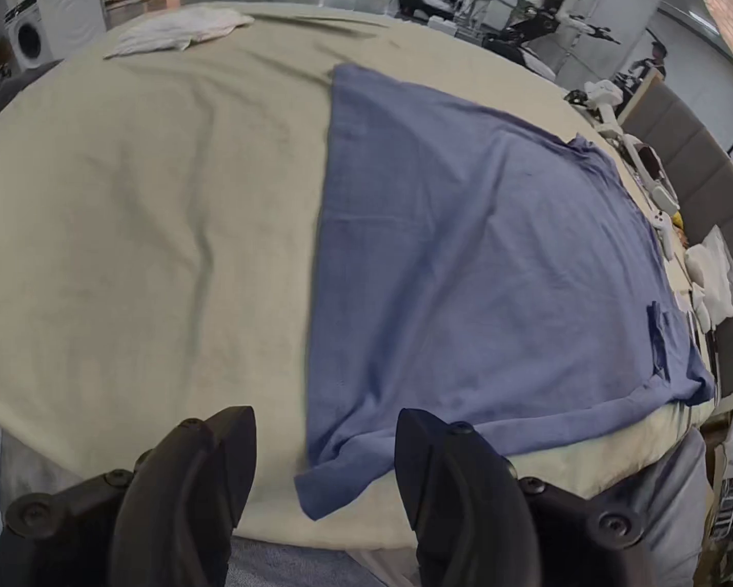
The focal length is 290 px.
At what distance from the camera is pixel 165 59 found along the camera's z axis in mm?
289

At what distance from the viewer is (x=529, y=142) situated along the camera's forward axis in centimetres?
38.5

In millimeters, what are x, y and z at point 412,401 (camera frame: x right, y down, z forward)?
(30, 66, 171)

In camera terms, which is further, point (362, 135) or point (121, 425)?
point (362, 135)

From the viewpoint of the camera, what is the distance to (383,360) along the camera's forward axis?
0.580 feet

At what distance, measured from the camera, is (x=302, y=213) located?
0.696 ft

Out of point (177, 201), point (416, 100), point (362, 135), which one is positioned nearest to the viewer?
point (177, 201)

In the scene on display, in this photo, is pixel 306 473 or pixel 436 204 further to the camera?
pixel 436 204

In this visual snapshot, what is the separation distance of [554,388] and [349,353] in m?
0.172

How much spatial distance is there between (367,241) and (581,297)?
0.236 metres

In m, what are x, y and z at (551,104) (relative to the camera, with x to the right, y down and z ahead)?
(0.520, -0.499, 0.579)

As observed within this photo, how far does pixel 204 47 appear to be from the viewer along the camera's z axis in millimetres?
321

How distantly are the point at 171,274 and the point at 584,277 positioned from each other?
39.6cm

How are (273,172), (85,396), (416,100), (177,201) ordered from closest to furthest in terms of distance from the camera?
(85,396) → (177,201) → (273,172) → (416,100)

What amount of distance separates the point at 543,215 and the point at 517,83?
0.562m

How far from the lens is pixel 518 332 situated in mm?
213

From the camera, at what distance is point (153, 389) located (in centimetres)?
13.5

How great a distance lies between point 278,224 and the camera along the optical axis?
0.203 meters

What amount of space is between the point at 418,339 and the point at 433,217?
4.37 inches

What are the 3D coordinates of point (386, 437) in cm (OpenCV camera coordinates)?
(1.3, 8.3, 15.5)

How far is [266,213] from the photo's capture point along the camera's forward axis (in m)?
0.204

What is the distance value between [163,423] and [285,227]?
0.157 m

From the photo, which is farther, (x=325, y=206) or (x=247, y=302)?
(x=325, y=206)
